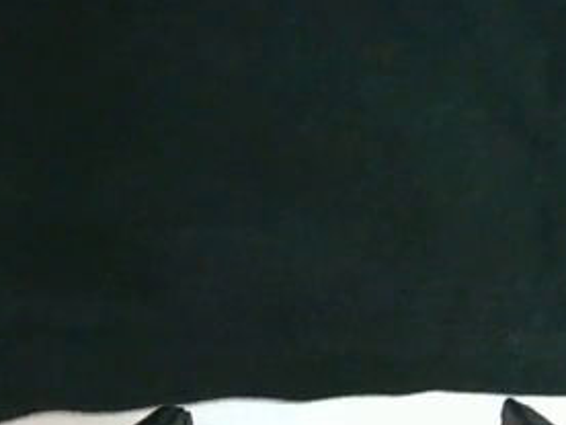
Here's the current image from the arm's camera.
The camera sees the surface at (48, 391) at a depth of 177 millimetres.
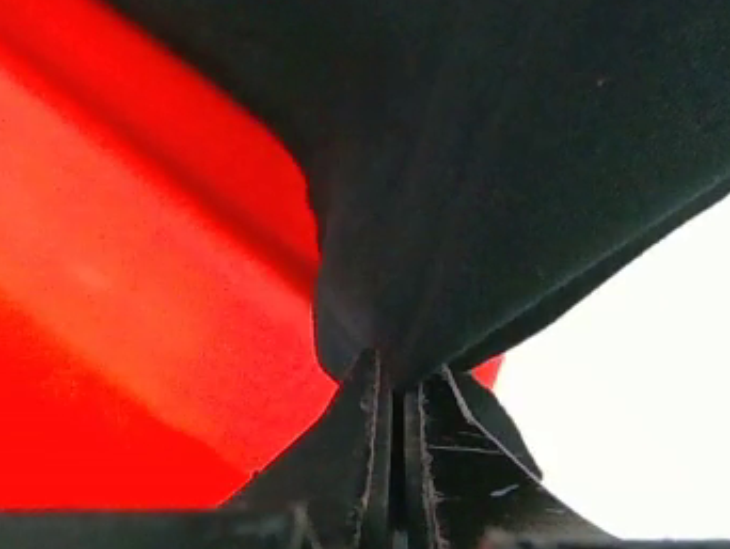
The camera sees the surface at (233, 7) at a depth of 256 millimetres.
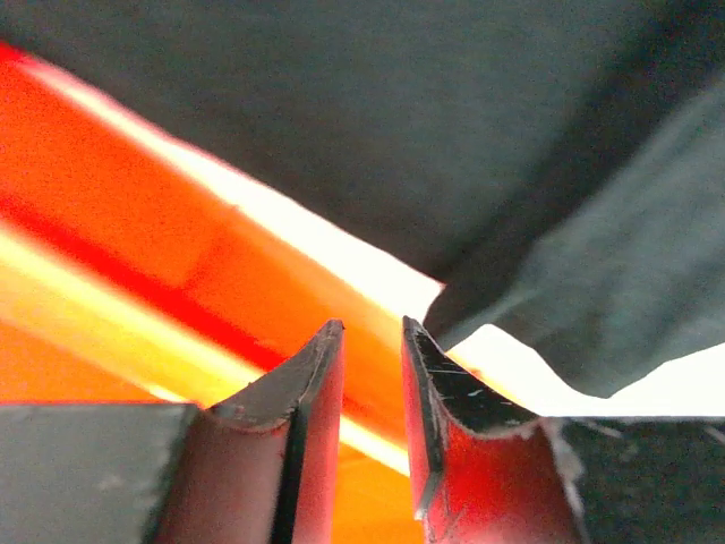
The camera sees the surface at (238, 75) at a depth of 158 millimetres.
